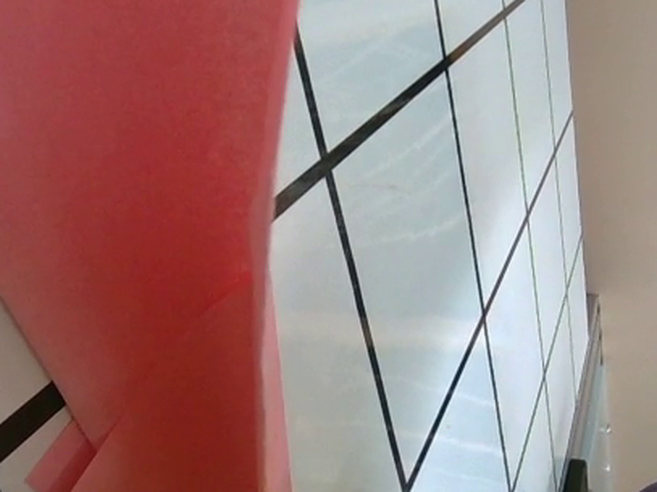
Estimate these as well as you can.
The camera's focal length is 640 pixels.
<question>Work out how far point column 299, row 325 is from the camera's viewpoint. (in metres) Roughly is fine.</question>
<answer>0.13</answer>
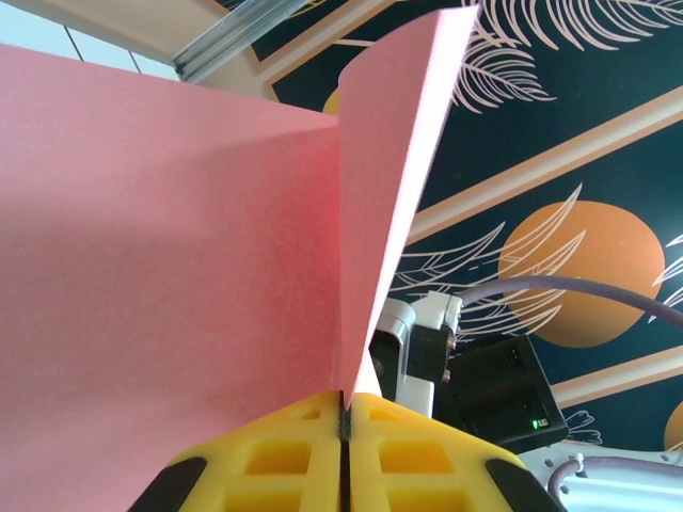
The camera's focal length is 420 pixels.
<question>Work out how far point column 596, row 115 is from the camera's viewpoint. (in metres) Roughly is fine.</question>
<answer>0.60</answer>
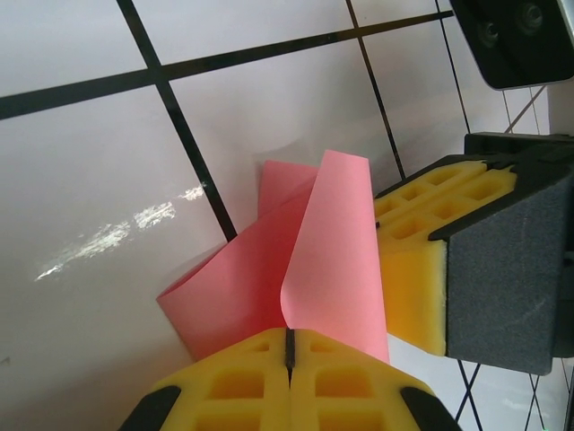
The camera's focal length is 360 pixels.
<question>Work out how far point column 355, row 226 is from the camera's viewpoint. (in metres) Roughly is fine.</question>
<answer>0.09</answer>
